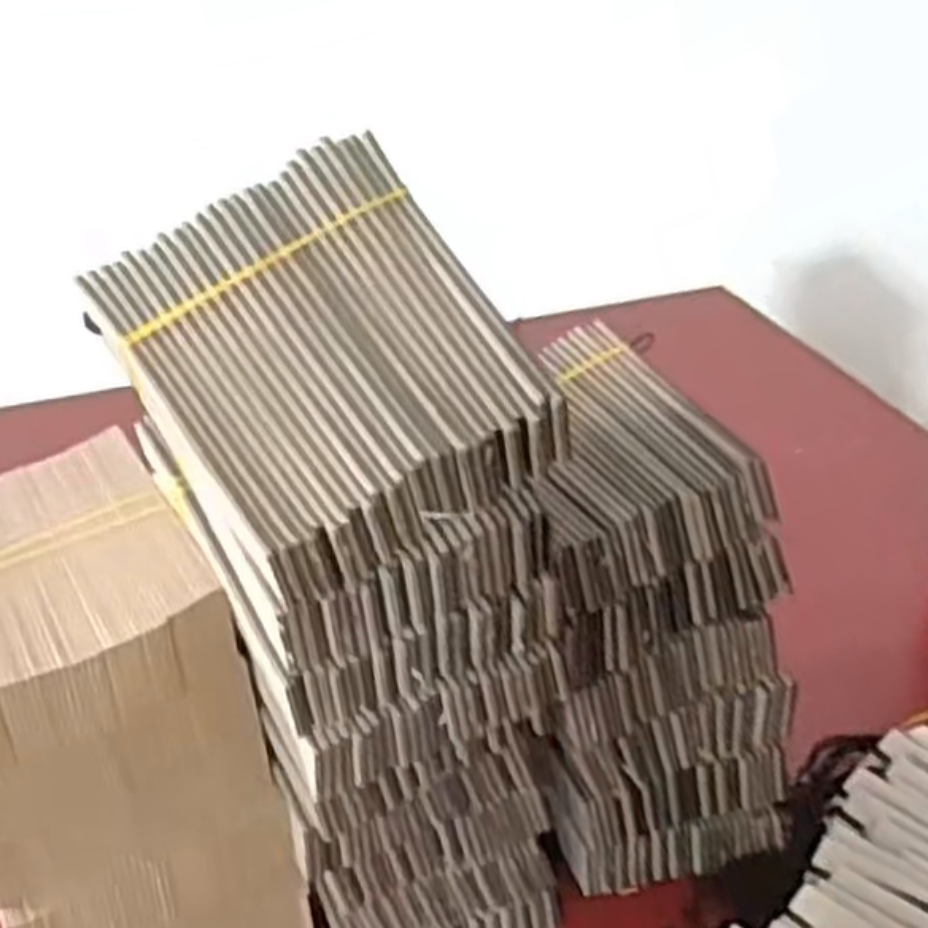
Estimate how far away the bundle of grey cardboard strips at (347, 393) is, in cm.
33.4
